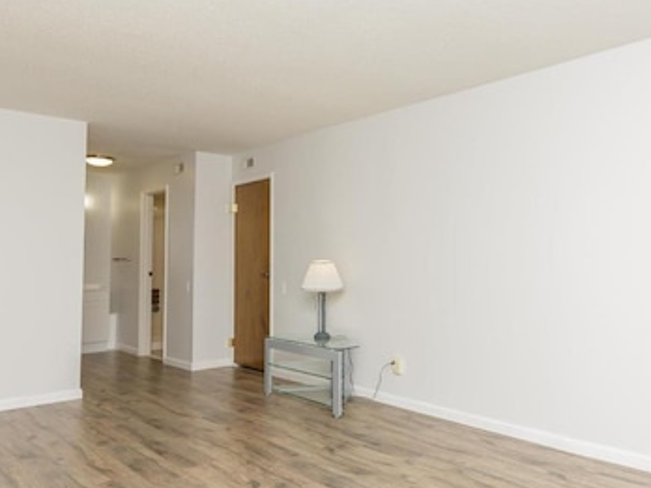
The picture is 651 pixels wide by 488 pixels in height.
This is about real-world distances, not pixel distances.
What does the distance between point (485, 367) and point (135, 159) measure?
5223 mm

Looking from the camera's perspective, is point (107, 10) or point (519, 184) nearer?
point (107, 10)

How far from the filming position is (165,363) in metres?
6.97

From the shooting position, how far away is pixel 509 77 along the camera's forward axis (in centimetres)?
381

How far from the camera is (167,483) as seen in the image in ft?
10.4

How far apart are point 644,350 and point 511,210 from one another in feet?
4.18

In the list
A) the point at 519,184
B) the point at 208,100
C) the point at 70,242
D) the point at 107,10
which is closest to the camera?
the point at 107,10

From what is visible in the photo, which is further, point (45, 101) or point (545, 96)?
point (45, 101)

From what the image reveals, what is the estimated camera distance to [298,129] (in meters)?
5.58

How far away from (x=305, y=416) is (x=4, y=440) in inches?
79.9

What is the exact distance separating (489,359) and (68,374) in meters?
3.74

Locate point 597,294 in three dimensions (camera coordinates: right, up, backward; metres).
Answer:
(1.67, -0.31, -3.24)

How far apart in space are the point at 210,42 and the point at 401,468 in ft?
8.87

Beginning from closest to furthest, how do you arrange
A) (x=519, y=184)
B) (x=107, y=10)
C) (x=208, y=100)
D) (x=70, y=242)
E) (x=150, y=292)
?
(x=107, y=10)
(x=519, y=184)
(x=208, y=100)
(x=70, y=242)
(x=150, y=292)

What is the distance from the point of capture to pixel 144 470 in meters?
3.40

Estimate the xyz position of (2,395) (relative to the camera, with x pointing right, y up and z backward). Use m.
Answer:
(-2.62, -1.27, -5.08)

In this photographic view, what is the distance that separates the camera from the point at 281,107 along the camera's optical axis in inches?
187

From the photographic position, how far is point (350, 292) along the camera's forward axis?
5154 millimetres

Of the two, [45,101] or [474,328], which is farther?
[45,101]

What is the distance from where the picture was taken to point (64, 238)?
17.8 ft

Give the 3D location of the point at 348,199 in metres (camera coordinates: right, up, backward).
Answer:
(0.24, 0.40, -5.20)

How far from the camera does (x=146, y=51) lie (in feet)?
11.9

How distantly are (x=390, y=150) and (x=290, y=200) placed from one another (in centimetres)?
151
